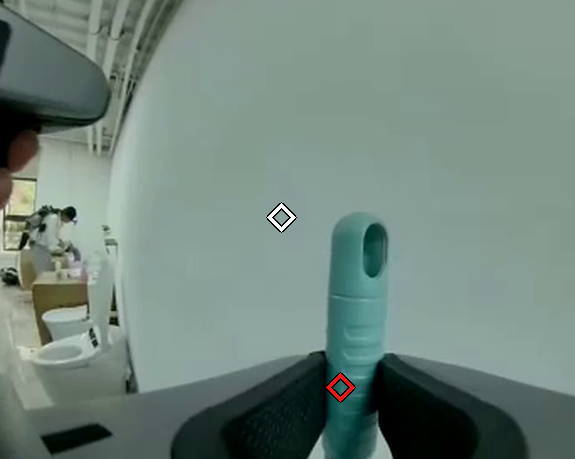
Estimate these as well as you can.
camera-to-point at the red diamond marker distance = 7.5 cm.
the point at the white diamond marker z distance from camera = 26.9 cm.
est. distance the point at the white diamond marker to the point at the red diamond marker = 20.6 cm.
